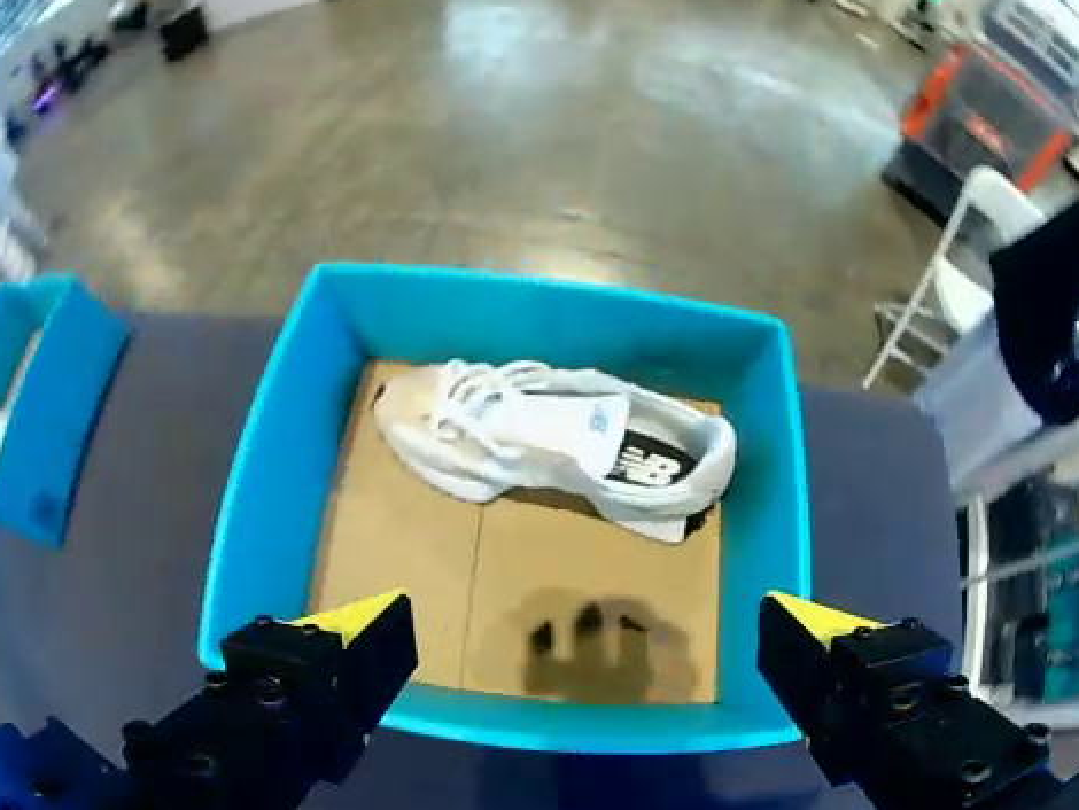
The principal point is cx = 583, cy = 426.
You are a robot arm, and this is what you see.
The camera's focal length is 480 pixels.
Question: Please provide the camera-relative position of the white tongue as an (x, y, z) triple in centimeters, using the convention x right, y down, z forward.
Answer: (-0.6, 0.3, 32.9)

Question: so where's the white shoe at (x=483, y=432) relative to the camera? x, y, z please, in centimeters, axes x right, y down, z forward.
Answer: (-7.4, 0.6, 32.8)

